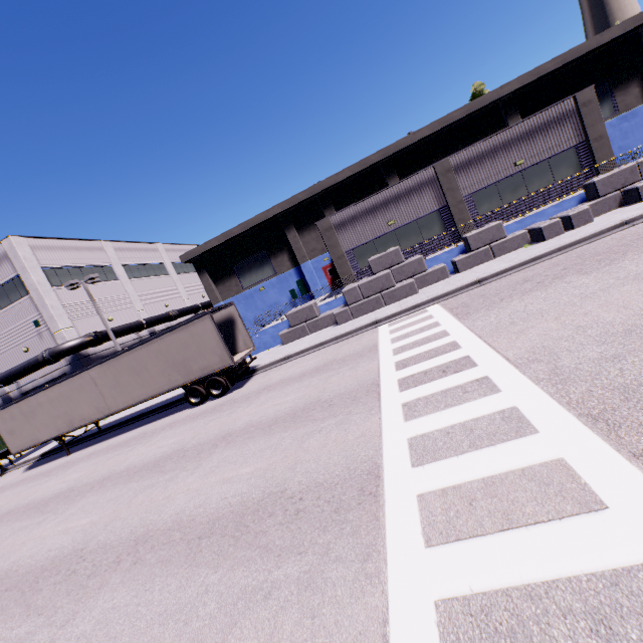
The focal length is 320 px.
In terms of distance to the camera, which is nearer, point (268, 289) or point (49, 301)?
point (49, 301)

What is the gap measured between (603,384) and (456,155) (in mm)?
18756

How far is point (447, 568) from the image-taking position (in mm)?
3307

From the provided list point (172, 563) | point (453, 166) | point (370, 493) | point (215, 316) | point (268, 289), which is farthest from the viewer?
point (268, 289)

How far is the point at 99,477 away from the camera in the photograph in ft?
37.8

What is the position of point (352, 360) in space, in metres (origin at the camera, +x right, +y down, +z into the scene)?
(1.14, 1.44, 11.98)

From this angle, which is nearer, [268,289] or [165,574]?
[165,574]

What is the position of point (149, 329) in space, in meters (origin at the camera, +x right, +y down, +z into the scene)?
(-17.30, 0.76, 32.28)

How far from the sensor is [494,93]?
24688mm

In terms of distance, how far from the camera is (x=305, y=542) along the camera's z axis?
14.6 ft

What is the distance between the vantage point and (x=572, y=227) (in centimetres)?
1614

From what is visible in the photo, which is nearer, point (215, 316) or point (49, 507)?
point (49, 507)

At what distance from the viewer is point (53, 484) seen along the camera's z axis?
13375 mm

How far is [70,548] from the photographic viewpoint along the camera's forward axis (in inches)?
288

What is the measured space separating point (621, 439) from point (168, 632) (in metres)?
6.05

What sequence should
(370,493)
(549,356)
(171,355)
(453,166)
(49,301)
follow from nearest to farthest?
(370,493) → (549,356) → (171,355) → (453,166) → (49,301)

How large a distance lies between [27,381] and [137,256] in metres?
15.4

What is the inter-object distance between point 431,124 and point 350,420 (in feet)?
88.8

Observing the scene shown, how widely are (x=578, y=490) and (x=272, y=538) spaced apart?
4019 mm

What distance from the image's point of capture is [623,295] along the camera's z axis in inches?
294

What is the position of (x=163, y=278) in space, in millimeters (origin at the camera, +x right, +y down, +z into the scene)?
(-18549, -5005, 37688)

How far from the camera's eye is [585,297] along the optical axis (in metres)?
8.27

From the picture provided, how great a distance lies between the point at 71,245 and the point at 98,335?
922 centimetres
